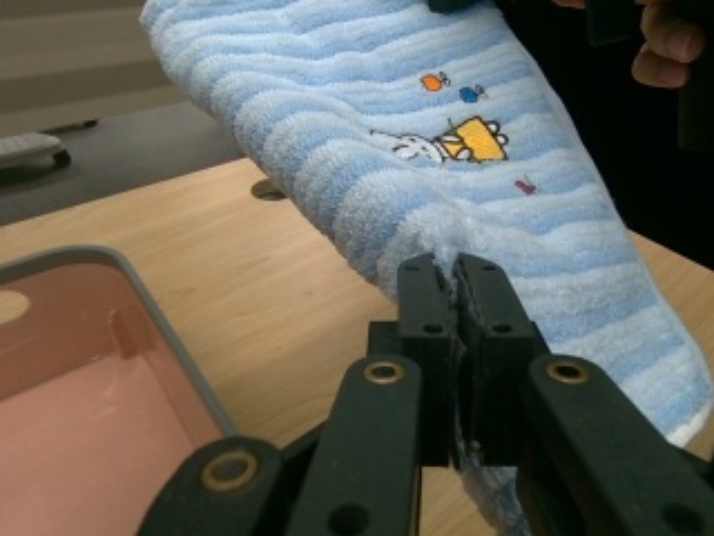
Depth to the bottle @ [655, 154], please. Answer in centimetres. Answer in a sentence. I can't answer that: there isn't a bottle in the photo.
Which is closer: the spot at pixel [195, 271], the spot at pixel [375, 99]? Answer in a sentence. Of the spot at pixel [195, 271] and the spot at pixel [375, 99], the lower depth value goes to the spot at pixel [375, 99].
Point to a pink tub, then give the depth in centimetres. [59, 369], 33.2cm
